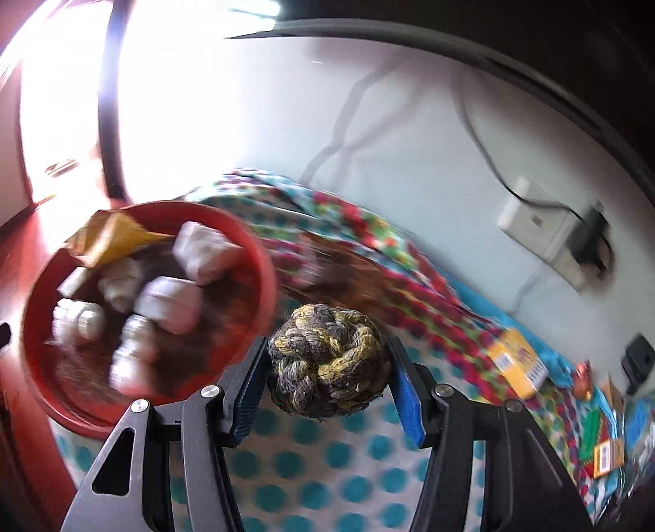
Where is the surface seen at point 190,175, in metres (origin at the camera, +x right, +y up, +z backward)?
(-0.438, 0.339, -0.688)

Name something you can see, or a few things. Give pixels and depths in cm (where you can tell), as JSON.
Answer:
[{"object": "rope ball", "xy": [326, 361]}, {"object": "red bowl", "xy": [262, 262], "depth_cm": 27.2}]

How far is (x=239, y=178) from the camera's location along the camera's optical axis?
43.8 centimetres

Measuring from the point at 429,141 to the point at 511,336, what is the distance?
292mm

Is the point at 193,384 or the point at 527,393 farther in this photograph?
the point at 527,393

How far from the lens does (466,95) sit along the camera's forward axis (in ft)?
0.760

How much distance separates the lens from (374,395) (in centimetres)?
9.6

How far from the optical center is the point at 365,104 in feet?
1.050

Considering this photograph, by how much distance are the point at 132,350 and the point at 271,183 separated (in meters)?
0.356

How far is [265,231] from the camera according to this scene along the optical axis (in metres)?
0.372

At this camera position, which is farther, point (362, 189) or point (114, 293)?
point (362, 189)

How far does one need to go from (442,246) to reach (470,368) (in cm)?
19.3

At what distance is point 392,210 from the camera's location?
388 mm

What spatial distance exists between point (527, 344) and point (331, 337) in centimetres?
32.0

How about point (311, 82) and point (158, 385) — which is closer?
point (158, 385)

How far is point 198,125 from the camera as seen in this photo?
1.826 ft

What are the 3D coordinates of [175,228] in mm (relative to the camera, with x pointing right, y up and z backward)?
(-228, 77, -329)

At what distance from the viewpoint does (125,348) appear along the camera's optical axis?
0.159 meters
